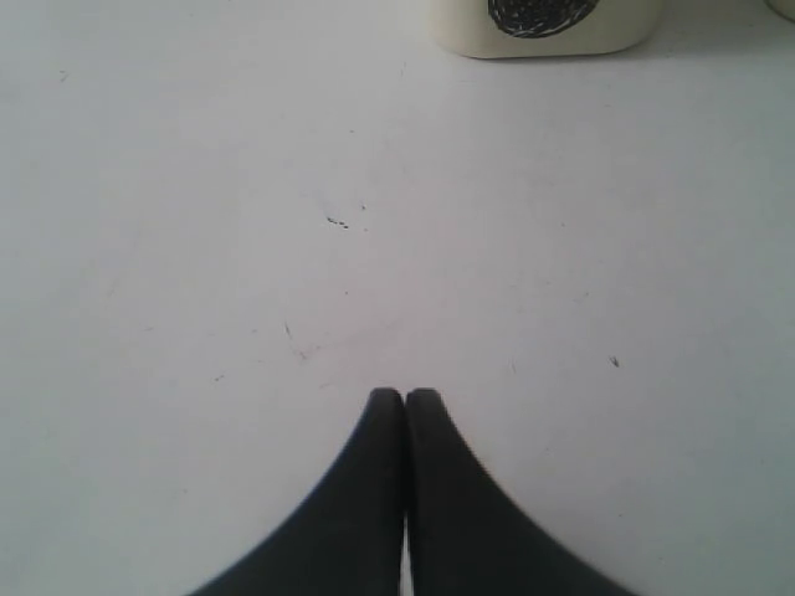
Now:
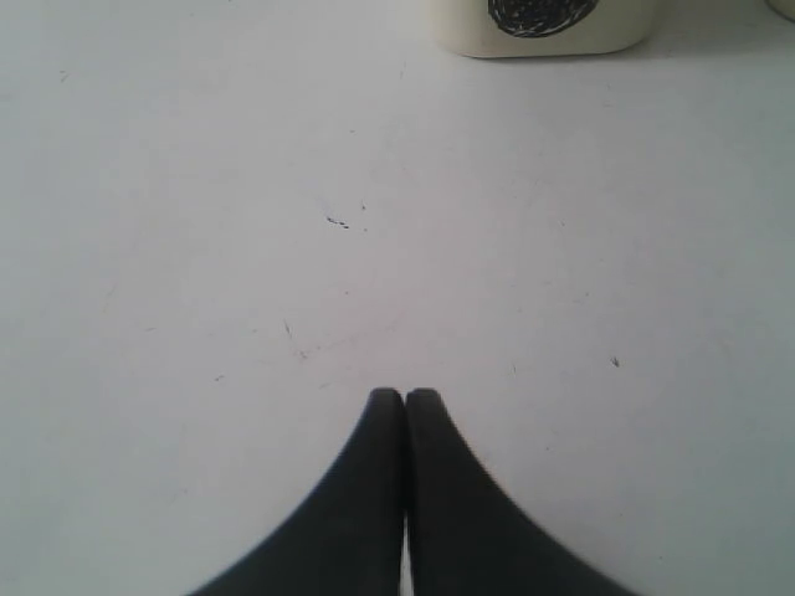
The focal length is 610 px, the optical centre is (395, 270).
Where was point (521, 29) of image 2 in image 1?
[520, 29]
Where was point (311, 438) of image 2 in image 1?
[310, 438]
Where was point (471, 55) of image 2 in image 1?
[471, 55]
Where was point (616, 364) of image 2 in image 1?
[616, 364]
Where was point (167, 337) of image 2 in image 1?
[166, 337]
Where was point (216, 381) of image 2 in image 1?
[216, 381]
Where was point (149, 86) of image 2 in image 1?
[150, 87]
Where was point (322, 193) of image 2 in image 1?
[322, 193]
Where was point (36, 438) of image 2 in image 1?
[36, 438]
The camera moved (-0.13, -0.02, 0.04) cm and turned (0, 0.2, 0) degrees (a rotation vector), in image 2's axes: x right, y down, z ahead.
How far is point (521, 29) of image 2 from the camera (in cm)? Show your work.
Same point in image 1: (520, 29)
Lens distortion: small
Without the rotation = (520, 29) rotated by (0, -0.2, 0) degrees = (518, 29)
Shift in x = 518 − 521 = -3 px, too small to triangulate
Estimated depth ≈ 38.8 cm
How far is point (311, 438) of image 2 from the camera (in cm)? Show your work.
Same point in image 1: (310, 438)
Lens distortion: small
Without the rotation = (310, 438) rotated by (0, -0.2, 0) degrees = (308, 438)
Shift in x = 308 − 311 = -3 px, too small to triangulate
Estimated depth ≈ 23.0 cm
